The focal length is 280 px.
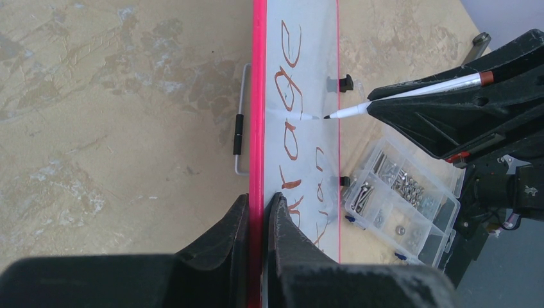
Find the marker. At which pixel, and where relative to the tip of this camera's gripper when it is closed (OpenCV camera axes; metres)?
[410,93], offset (0.119, -0.076, 0.077)

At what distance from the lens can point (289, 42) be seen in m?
0.168

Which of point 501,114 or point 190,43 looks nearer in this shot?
point 501,114

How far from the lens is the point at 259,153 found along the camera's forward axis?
0.400 ft

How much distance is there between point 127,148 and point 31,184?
0.098 meters

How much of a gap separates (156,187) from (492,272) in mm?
642

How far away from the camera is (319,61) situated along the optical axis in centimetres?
25.3

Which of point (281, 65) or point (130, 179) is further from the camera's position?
point (130, 179)

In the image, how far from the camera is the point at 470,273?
518mm

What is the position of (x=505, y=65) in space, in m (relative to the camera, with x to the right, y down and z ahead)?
(0.167, -0.067, 0.199)

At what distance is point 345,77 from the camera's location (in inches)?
16.68

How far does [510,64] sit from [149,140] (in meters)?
0.353

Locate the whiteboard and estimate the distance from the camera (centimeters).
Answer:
(314,58), 23.7 centimeters

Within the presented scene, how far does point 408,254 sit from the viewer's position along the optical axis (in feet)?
1.512

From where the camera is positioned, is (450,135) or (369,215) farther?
(369,215)

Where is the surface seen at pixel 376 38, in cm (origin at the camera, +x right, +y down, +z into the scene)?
(17.3, -20.5, 47.6)

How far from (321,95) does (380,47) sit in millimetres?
287

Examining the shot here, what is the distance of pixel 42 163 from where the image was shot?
29.1 centimetres

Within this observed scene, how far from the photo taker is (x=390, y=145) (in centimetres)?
46.3
